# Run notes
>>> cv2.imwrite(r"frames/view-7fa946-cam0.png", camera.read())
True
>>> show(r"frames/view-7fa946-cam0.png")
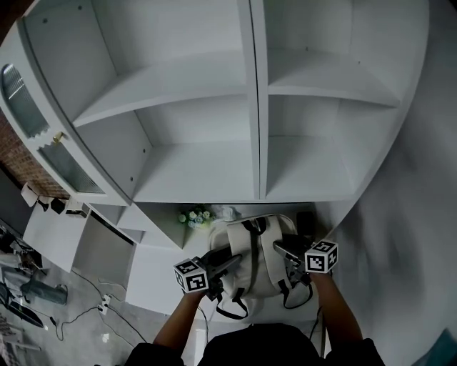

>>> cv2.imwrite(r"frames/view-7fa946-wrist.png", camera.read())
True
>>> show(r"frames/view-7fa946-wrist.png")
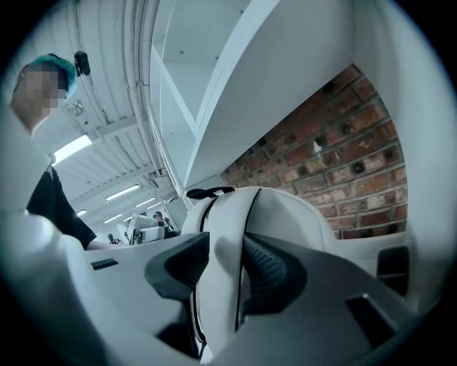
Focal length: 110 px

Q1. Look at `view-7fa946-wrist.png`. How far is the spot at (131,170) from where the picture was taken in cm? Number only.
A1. 260.5

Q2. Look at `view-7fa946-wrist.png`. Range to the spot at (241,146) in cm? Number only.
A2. 34.6

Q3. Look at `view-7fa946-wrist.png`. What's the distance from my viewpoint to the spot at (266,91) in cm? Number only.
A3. 12.5

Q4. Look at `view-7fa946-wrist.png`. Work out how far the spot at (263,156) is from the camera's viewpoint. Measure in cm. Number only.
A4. 44.7

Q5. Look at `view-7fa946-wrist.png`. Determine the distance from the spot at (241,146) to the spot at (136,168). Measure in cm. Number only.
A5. 368.5

